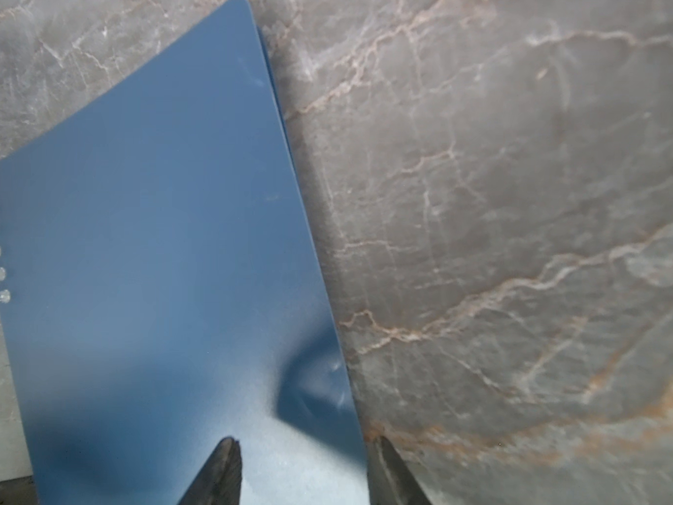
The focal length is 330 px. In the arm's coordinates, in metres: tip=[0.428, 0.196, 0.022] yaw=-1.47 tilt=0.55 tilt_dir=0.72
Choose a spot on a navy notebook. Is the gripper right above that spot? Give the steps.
Navy notebook: pixel (167, 320)
Spot straight below the gripper: (315, 436)
Error right in the image ≈ -0.055 m
Error up in the image ≈ 0.031 m
Image right, in the arm's axes = (cos(yaw), sin(yaw)) = (cos(-1.47), sin(-1.47)) = (0.101, -0.995)
Image up, in the arm's axes = (-sin(yaw), cos(yaw)) = (0.995, 0.101)
Move = error right × image right + error up × image up = -0.055 × (0.101, -0.995) + 0.031 × (0.995, 0.101) = (0.025, 0.058) m
Target = tip + move = (0.428, 0.196) + (0.025, 0.058) = (0.453, 0.254) m
Length of the move = √(0.025² + 0.058²) = 0.063 m
Lined up (within 0.02 m)? 0.063 ≥ 0.02, so no
